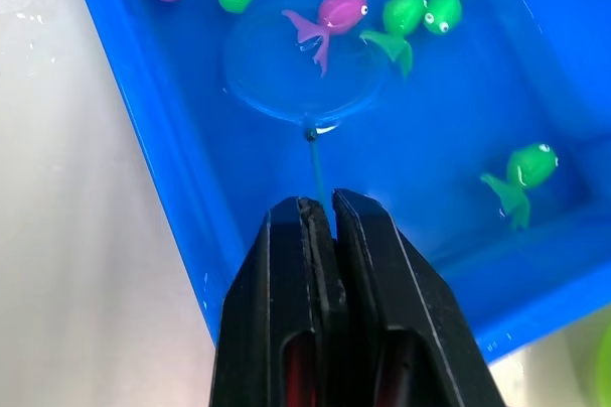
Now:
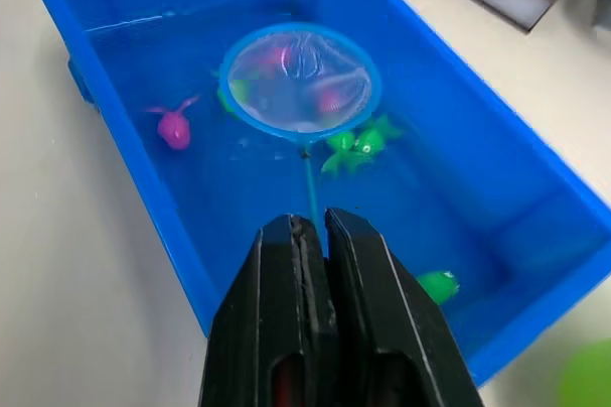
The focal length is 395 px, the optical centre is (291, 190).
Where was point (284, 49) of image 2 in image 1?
out of view
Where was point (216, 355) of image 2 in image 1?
on the gripper
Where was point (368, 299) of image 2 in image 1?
on the gripper
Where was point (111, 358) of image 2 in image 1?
[163, 266]
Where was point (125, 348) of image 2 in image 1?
[177, 258]
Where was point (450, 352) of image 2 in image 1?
on the gripper
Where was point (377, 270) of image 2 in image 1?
on the gripper
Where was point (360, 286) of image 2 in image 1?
on the gripper
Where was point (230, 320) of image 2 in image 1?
on the gripper
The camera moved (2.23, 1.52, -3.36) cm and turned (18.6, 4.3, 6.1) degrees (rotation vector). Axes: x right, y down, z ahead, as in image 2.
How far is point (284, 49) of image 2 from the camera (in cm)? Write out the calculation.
Match in image 1: out of view, so can't triangulate
Estimated depth: about 19.3 cm
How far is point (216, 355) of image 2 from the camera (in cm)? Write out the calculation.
Match in image 1: it moves with the camera, so can't triangulate
Estimated depth: about 5.9 cm
